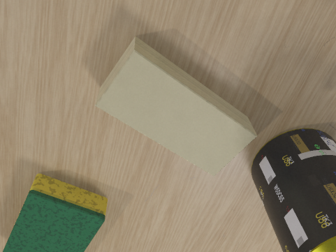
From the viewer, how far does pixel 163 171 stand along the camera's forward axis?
0.923ft

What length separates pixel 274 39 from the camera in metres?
0.226

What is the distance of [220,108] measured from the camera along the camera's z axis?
0.731 ft

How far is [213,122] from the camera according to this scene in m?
0.223

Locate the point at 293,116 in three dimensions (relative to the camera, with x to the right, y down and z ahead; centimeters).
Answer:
(10.0, -0.7, 25.9)

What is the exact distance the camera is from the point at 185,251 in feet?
1.121

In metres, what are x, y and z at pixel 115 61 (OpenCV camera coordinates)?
(-0.037, -0.045, 0.227)

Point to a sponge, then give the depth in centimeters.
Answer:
(54, 227), 27.2 centimeters

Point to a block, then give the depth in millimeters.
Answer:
(174, 109), 216 millimeters

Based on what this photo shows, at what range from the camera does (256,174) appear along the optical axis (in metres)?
0.265

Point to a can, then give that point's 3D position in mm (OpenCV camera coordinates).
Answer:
(329, 219), at (94, 55, 186)

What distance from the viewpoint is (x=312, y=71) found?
0.240m

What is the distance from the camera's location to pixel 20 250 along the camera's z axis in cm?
28.5
